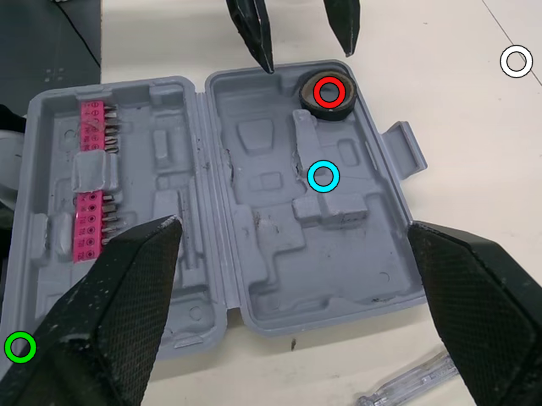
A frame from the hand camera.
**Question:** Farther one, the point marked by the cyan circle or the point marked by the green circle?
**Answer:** The point marked by the cyan circle

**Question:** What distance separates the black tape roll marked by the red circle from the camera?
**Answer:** 0.267 metres

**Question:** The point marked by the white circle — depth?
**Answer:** 0.317 metres

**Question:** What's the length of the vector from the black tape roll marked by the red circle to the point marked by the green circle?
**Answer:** 0.262 metres

